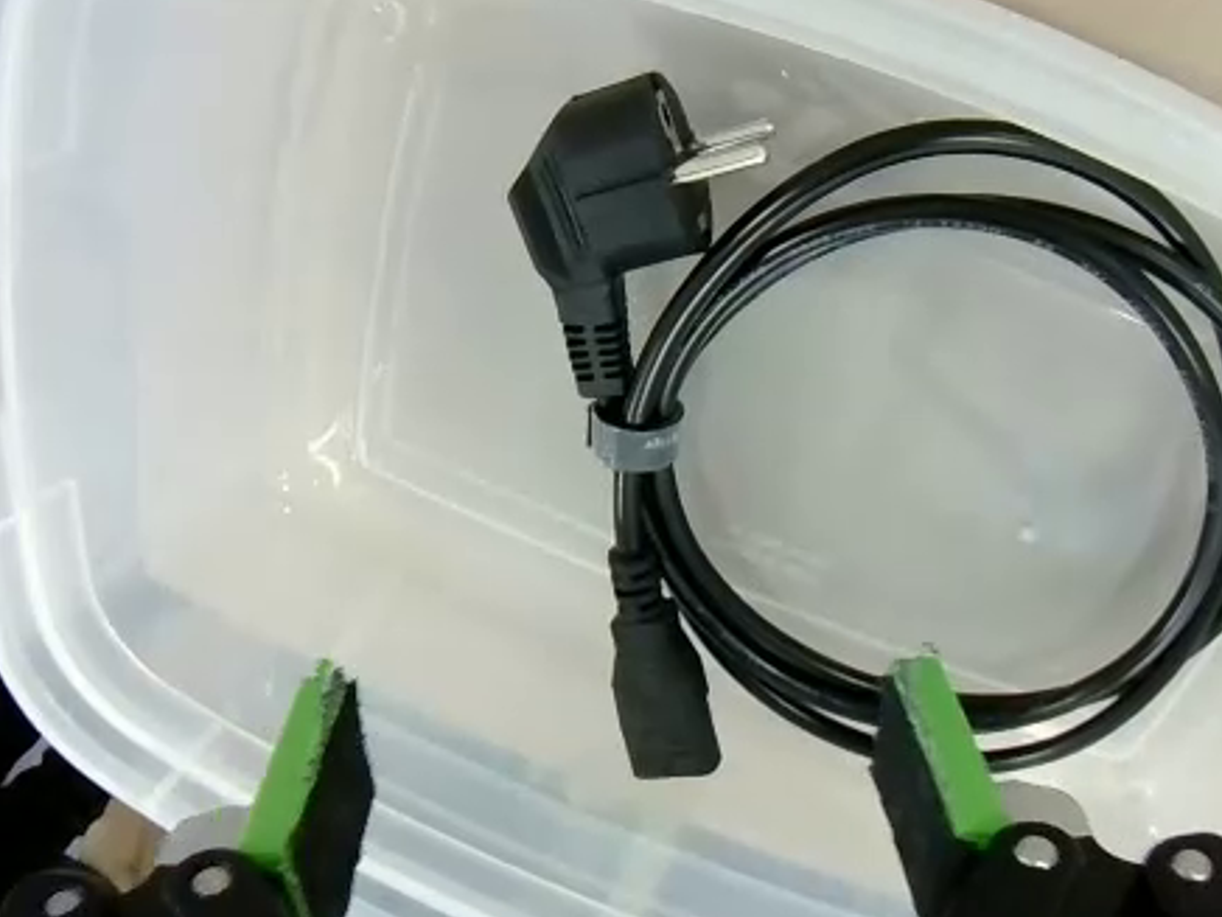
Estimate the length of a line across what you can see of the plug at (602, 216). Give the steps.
Physical span ≈ 3.3 cm
Opposite edges: (525, 170), (672, 257)
Apparent span = √((672 - 525)² + (257 - 170)²) = 171 px
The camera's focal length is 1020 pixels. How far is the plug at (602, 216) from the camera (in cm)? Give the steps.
Depth = focal length × physical span / apparent span = 1020 × 3.3 / 171 = 19.7 cm
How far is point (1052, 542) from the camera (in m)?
0.24
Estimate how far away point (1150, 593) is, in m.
0.24
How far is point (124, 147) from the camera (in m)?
0.18
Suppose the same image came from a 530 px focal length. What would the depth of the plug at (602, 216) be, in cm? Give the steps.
Depth = focal length × physical span / apparent span = 530 × 3.3 / 171 = 10.2 cm
